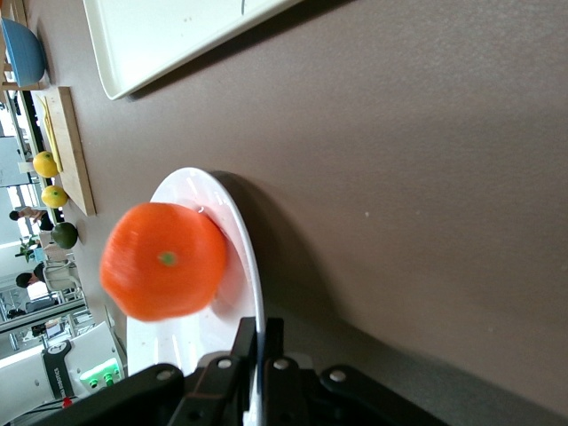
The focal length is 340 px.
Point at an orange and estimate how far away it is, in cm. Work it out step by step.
Location: (164, 253)
Opposite edges: (106, 242), (218, 284)
Size in the image = sqrt((218 - 106)**2 + (284 - 242)**2) = 120 px
True size ~ 6.8 cm
Distance from the camera = focal length * true size / size in the image = 340 * 6.8 / 120 = 19.3 cm
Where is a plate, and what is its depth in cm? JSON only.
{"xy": [178, 342], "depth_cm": 28.1}
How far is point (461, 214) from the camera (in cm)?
10.7
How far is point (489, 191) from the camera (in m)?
0.099
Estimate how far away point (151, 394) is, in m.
0.101
